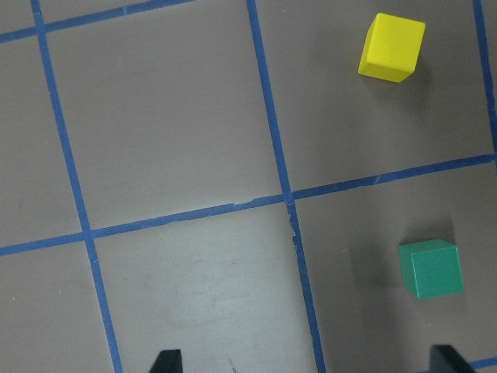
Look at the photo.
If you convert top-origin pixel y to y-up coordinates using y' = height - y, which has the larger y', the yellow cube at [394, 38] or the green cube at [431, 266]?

The yellow cube.

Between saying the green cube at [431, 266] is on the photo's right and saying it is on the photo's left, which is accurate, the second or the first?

The first.

